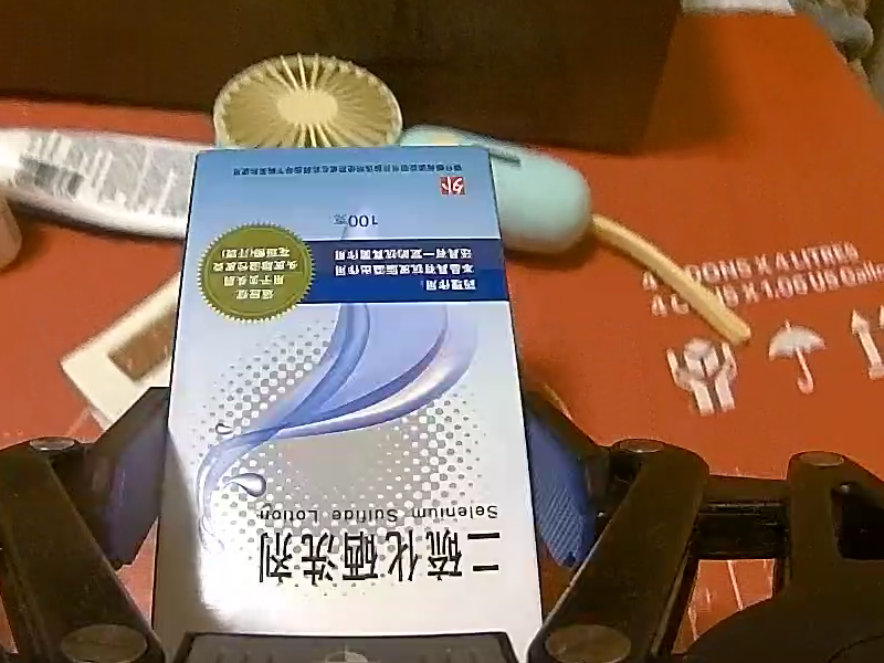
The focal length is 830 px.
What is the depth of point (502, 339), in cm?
13.2
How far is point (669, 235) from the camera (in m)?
0.28
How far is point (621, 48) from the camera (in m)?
0.27
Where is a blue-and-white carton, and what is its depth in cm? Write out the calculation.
Position in the image: (344, 480)
Edges: (172, 392), (520, 402)
Apparent size = √((520 − 172)² + (402 − 392)²) = 348 px
Real size ≈ 5.5 cm
Distance = focal length × real size ÷ apparent size = 830 × 5.5 ÷ 348 = 13.1 cm
